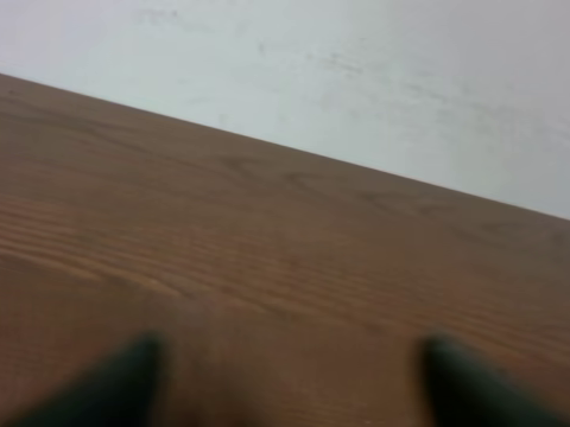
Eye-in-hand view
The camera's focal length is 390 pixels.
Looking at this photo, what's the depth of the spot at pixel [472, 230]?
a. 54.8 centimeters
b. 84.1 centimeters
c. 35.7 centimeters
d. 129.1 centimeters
a. 54.8 centimeters
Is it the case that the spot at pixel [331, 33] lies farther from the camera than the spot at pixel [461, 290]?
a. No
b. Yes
b. Yes
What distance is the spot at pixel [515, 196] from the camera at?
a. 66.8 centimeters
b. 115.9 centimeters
a. 66.8 centimeters
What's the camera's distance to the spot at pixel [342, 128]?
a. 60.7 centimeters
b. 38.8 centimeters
a. 60.7 centimeters
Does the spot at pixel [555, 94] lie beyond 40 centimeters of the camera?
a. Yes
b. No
a. Yes
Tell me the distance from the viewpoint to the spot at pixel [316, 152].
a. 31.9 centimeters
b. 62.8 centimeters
b. 62.8 centimeters
